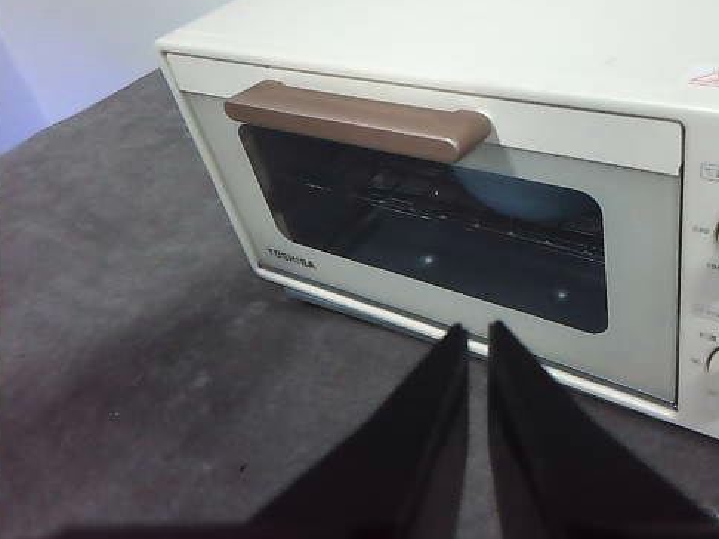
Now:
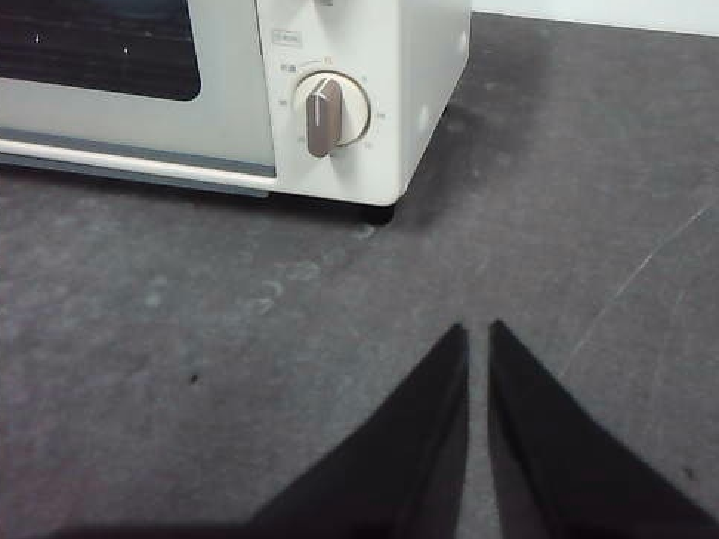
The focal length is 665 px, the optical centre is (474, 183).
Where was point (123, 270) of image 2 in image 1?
hidden
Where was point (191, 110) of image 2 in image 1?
[594, 340]
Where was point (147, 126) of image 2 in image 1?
[550, 342]
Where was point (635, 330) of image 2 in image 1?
out of view
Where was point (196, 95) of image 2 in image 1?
[601, 331]
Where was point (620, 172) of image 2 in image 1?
out of view
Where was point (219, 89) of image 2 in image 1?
[626, 332]
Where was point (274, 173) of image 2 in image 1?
[675, 408]
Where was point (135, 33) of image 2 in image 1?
[548, 273]
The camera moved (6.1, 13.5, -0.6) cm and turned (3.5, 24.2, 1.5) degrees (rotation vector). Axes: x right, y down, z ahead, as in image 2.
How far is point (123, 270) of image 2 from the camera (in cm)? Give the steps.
Match in image 1: hidden, so can't triangulate
Estimated depth ≈ 32.2 cm
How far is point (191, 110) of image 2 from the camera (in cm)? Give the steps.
Match in image 1: (594, 340)
Lens distortion: small
Without the rotation = (594, 340) rotated by (-3.5, -24.2, -1.5) degrees = (313, 387)
Shift in y = 387 − 110 = 277 px
Pixels from centre = 387 − 183 = 204 px
Depth = (focal length × move down − pixels from centre × move ahead) / shift = (665 × 13.5 − 204 × (-0.6)) / 277 = (8977.5 − (-122.4)) / 277 = 9099.9 / 277 = 32.9 cm
